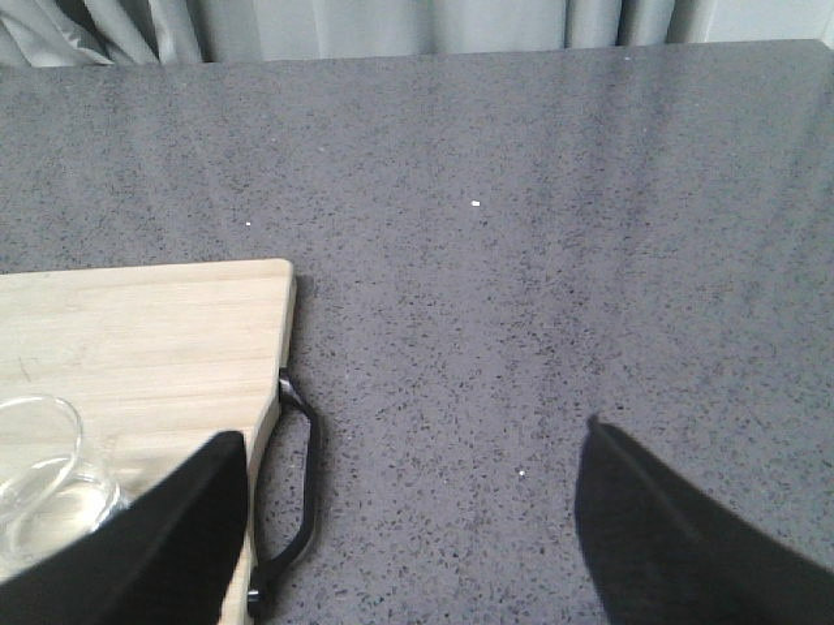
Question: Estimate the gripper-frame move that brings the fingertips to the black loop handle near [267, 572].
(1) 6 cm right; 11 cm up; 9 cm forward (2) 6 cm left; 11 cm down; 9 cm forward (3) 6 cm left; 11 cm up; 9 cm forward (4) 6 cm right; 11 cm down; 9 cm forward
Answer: 2

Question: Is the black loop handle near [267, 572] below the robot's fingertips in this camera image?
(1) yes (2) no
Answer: 1

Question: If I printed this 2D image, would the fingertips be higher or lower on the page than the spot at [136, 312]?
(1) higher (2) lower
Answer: 2

